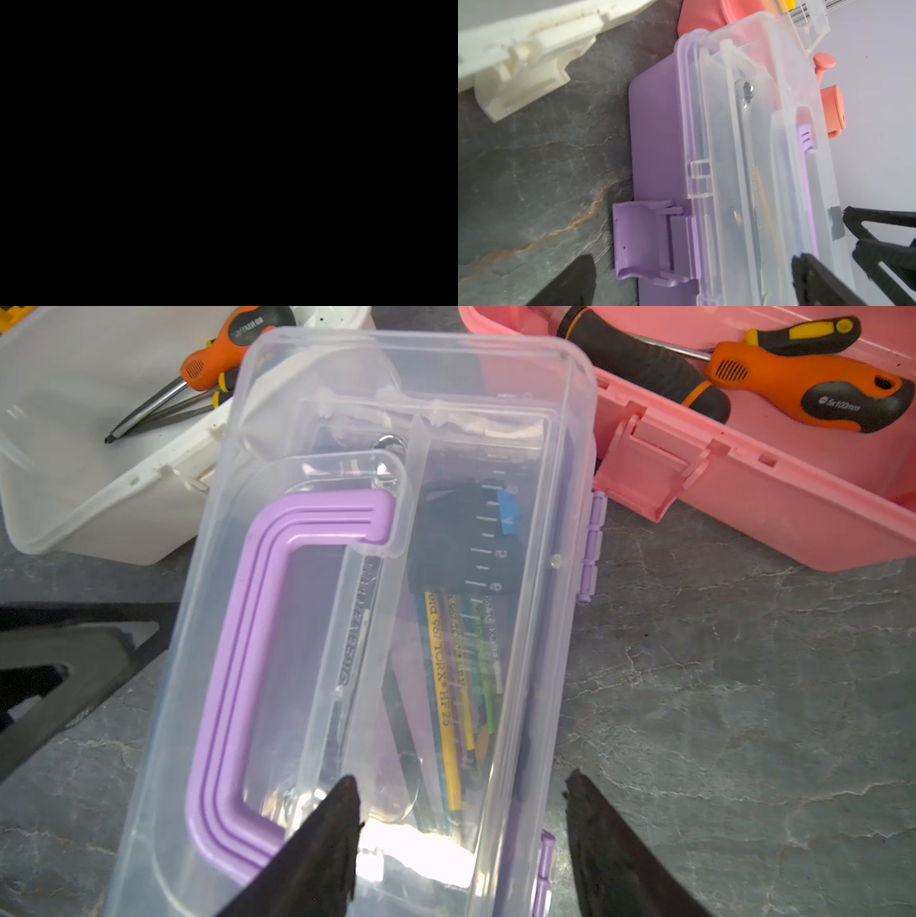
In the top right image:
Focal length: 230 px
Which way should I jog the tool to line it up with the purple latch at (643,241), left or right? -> That's left.
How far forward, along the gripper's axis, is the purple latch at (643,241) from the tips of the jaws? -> Roughly 4.8 centimetres ahead of the tips.
